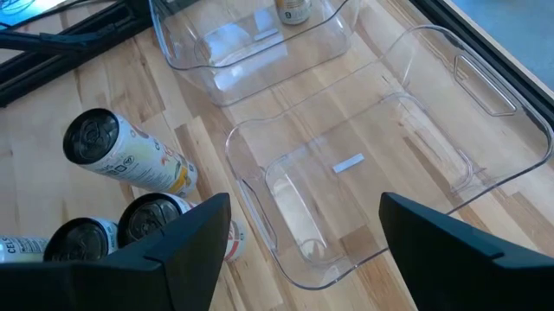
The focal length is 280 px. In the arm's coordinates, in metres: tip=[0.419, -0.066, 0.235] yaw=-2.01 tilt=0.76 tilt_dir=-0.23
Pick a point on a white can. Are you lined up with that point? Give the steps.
White can: at (22, 250)
Where the gripper would land if lowered vertically: (330, 245)
Gap right in the image ~ -0.261 m
Gap up in the image ~ -0.010 m
Image right, in the arm's axes = (cos(yaw), sin(yaw)) = (cos(-2.01), sin(-2.01)) = (-0.425, -0.905)
Image up, in the arm's axes = (-sin(yaw), cos(yaw)) = (0.905, -0.425)
Move = gap right * image right + gap up * image up = -0.261 * (-0.425, -0.905) + (-0.010) * (0.905, -0.425) = (0.102, 0.240) m
New position = tip + move = (0.419, -0.066) + (0.102, 0.240) = (0.521, 0.174) m
Distance to move = sqrt(0.102**2 + 0.240**2) = 0.261 m
Lined up (within 0.02 m)? 0.261 >= 0.02, so no
